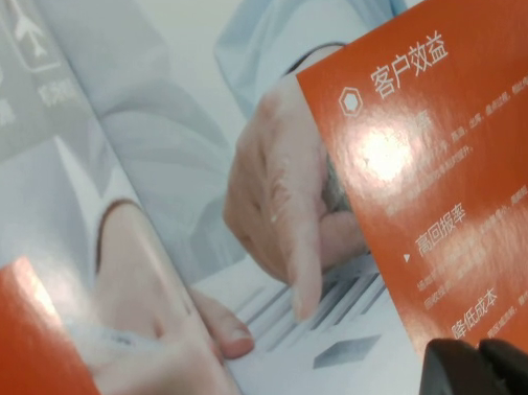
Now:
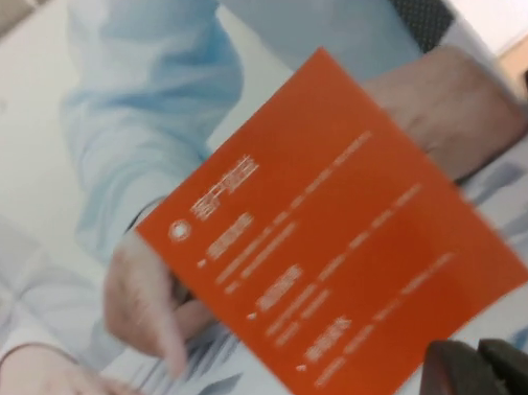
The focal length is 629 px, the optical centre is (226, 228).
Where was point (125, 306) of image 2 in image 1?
[258, 190]
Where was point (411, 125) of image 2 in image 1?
out of view
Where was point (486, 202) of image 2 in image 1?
out of view
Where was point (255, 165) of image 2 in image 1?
[444, 51]
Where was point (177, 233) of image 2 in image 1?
[345, 105]
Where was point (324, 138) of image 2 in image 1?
[510, 53]
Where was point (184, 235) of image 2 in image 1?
[353, 112]
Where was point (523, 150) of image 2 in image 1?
out of view
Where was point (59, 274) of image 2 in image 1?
[174, 104]
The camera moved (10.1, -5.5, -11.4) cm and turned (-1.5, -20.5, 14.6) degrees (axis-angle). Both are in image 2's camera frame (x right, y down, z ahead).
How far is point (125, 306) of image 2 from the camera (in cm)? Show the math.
Match in image 1: (258, 190)
Lens distortion: small
With the camera's turn undone = (258, 190) rotated by (1.5, 20.5, -14.6) degrees = (482, 132)
Shift in x = 482 - 125 = 357 px
Pixels from centre = 482 - 226 = 256 px
Depth = (focal length * move right - pixels from centre * move ahead) / shift = (629 * 10.1 - 256 * (-11.4)) / 357 = (6352.9 - (-2918.4)) / 357 = 9271.3 / 357 = 26.0 cm
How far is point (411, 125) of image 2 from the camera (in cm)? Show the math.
Match in image 1: out of view, so can't triangulate
Estimated depth: about 29.0 cm
